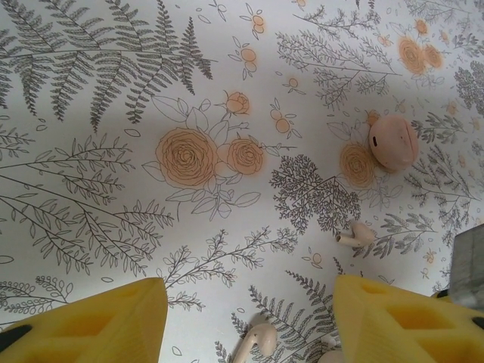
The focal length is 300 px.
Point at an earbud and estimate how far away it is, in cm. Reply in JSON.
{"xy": [262, 339], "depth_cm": 17.3}
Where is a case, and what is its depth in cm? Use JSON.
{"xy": [394, 142], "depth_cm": 25.1}
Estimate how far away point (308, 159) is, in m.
0.231
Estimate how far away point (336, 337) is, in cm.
20.7
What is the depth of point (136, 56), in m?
0.190
